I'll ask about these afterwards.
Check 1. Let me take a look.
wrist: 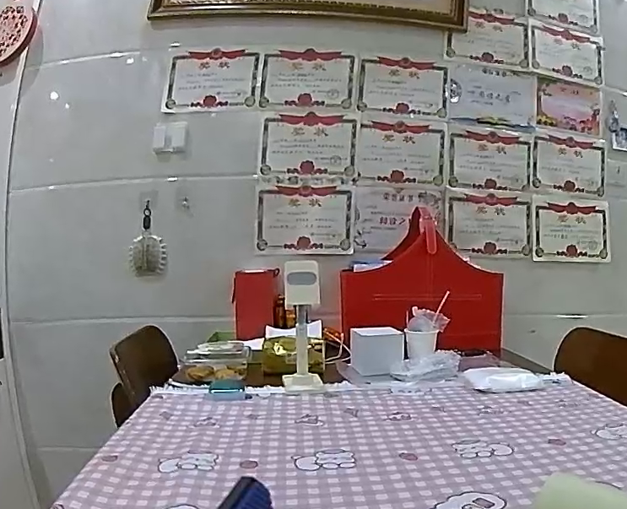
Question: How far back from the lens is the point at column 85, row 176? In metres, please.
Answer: Somewhere near 1.463 metres.

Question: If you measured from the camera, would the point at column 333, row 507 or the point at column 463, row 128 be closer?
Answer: Going with the point at column 333, row 507.

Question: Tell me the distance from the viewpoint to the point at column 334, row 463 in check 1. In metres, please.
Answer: The depth is 0.602 metres.

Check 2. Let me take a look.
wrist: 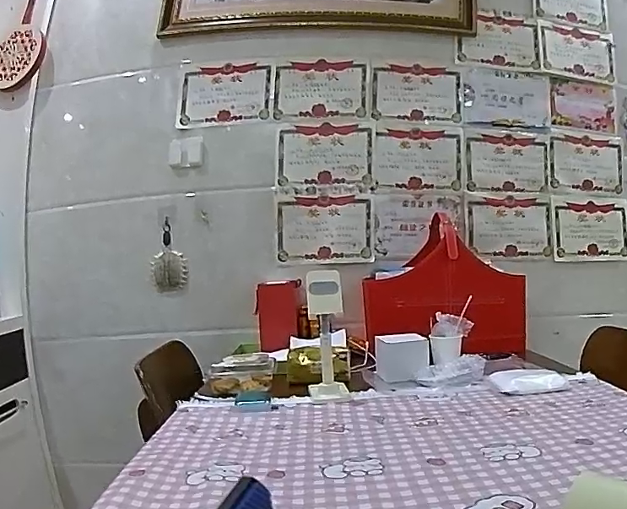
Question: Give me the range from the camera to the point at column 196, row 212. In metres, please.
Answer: Depth: 1.490 metres.

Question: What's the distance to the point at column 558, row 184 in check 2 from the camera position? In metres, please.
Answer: Somewhere near 1.469 metres.

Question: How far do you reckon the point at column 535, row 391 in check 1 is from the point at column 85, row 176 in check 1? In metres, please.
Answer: It's about 1.350 metres.

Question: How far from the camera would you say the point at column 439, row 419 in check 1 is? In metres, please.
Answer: Depth: 0.751 metres.

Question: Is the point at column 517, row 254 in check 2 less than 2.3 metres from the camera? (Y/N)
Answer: Y

